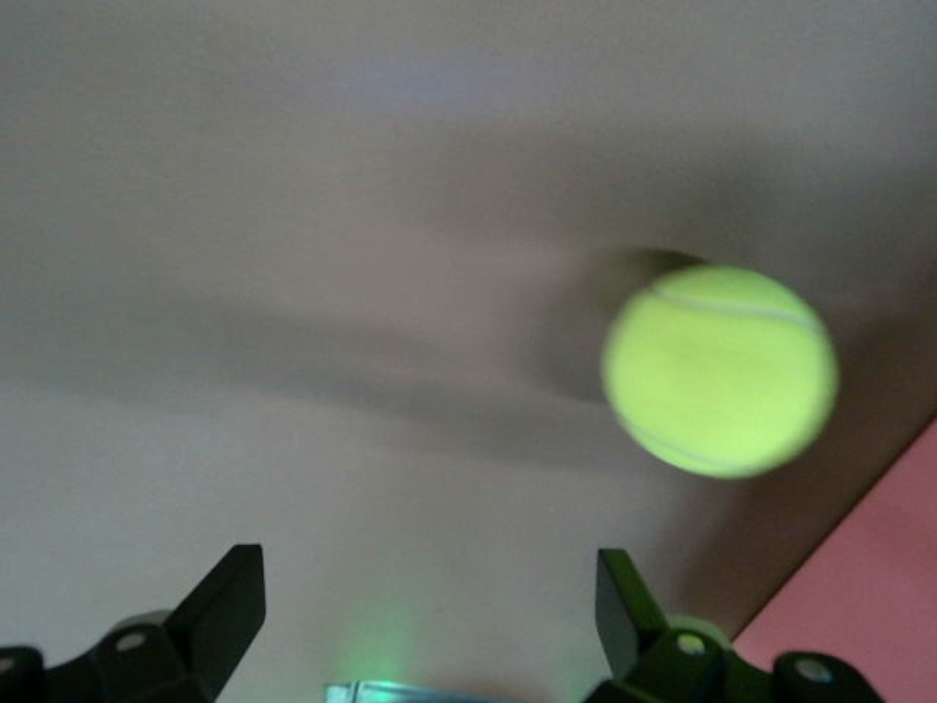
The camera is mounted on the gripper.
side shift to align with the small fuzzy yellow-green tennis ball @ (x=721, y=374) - 7 centimeters to the right.
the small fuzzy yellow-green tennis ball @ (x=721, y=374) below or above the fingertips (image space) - Above.
